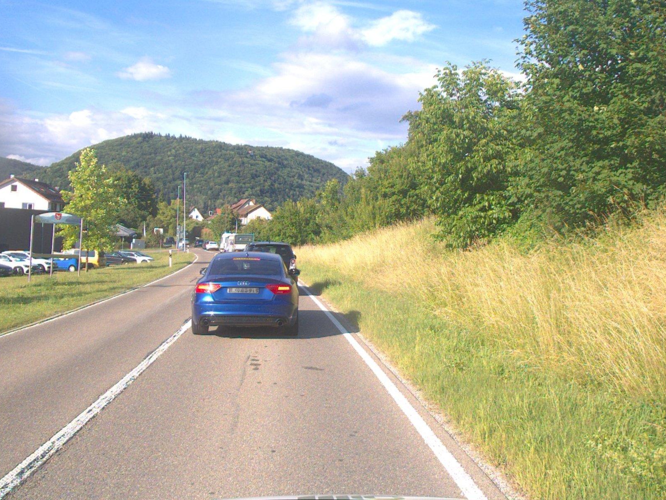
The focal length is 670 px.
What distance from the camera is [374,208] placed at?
45238mm

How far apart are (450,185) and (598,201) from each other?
29.8 ft

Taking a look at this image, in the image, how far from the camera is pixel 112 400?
6442 mm

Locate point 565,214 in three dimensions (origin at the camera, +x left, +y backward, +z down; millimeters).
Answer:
(-5991, -17476, -878)

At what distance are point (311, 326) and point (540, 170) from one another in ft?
24.7

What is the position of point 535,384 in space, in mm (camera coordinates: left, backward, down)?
(-2010, -6749, 1277)

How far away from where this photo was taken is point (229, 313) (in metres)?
10.5

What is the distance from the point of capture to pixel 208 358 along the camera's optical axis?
9.09 metres

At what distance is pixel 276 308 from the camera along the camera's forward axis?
1059cm

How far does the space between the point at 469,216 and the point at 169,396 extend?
55.3ft

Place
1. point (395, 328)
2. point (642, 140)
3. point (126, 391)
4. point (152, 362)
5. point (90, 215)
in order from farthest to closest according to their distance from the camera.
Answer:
1. point (90, 215)
2. point (642, 140)
3. point (395, 328)
4. point (152, 362)
5. point (126, 391)

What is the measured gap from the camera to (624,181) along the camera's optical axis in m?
14.2

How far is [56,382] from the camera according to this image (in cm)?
741

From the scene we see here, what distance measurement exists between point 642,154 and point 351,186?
36.6 m

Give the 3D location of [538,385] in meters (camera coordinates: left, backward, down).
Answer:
(-2.09, -6.92, 1.31)

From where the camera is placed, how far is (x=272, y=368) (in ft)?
27.6

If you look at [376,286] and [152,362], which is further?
[376,286]

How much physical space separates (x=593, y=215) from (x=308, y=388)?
11357 millimetres

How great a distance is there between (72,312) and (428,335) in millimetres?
9038

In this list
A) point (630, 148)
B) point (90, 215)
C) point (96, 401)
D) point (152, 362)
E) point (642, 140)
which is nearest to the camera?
point (96, 401)

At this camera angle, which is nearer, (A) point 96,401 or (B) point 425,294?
(A) point 96,401

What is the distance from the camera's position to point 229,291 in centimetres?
1036

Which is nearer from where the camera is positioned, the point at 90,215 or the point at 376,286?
the point at 376,286
